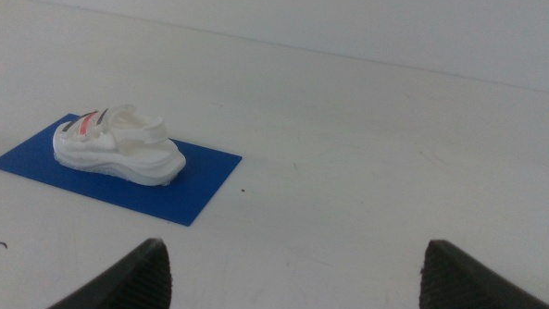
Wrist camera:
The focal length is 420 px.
[INFO] sensor-to-shoe at column 118, row 151 distance: 336 mm
[INFO] the spot at column 368, row 115 or the mat at column 202, row 178 in front: the mat at column 202, row 178
[INFO] the spot at column 525, row 177 distance from lens: 399 mm
[INFO] estimated 3D distance, the spot at column 525, row 177 to the spot at column 68, row 208: 404 mm
[INFO] camera depth of the spot at column 118, row 170: 348 mm
[INFO] distance from camera to the spot at column 89, row 148: 343 mm
[INFO] the spot at column 333, row 10 distance from lens: 594 mm
[INFO] the spot at column 89, row 148 ↔ the shoe at column 118, row 151 distance: 27 mm
